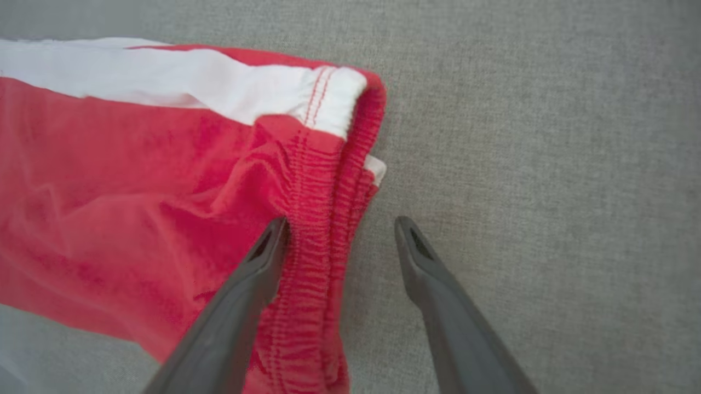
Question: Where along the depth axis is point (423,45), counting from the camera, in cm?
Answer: About 11.6 cm.

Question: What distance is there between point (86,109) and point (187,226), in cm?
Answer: Estimated: 10.3 cm.

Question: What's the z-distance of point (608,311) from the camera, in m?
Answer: About 0.089 m from the camera.

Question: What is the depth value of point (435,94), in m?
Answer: 0.111 m.

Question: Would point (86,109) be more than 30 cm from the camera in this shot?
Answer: no

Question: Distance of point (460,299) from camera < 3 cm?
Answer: no

